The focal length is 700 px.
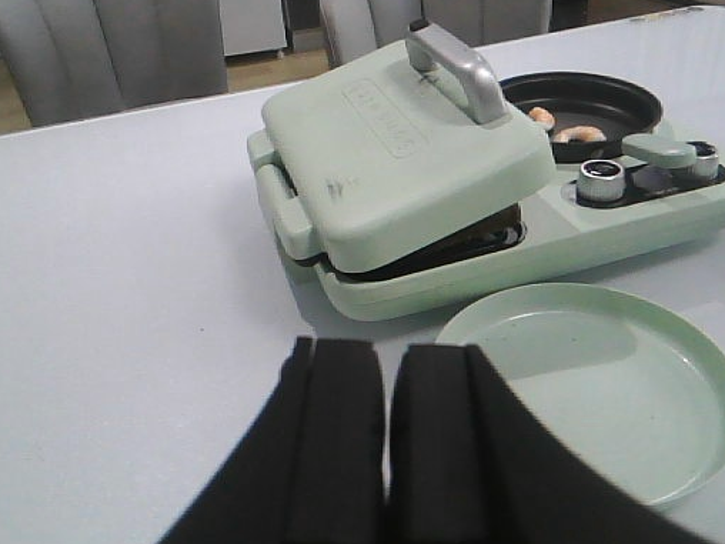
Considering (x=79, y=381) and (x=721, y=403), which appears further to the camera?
(x=79, y=381)

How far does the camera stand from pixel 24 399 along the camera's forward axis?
480 mm

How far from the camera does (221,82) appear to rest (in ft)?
5.608

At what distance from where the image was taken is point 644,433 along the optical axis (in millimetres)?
401

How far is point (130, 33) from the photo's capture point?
164.1 cm

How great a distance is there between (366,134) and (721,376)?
0.927 feet

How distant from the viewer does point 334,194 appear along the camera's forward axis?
0.462 m

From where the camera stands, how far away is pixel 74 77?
1.606 meters

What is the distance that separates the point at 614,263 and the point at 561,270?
2.91 inches

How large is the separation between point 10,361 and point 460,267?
0.320 metres

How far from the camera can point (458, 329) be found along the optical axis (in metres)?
0.468

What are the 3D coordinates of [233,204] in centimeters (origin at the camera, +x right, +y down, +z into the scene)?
(-12.3, -6.4, 67.4)

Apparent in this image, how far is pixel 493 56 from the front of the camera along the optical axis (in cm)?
96.7

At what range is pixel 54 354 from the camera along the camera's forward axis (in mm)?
514

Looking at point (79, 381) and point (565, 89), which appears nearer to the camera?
point (79, 381)

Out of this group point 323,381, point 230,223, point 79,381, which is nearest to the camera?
point 323,381

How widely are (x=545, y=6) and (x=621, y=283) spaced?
0.997m

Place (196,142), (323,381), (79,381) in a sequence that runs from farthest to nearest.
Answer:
(196,142) → (79,381) → (323,381)

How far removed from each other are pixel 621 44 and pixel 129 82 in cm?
119.2

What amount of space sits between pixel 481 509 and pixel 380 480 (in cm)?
1.2

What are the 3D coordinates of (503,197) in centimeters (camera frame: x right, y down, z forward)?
(9.0, -4.7, 44.2)

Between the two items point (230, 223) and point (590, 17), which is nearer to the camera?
point (230, 223)

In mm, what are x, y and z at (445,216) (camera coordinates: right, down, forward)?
(53, -35, 438)
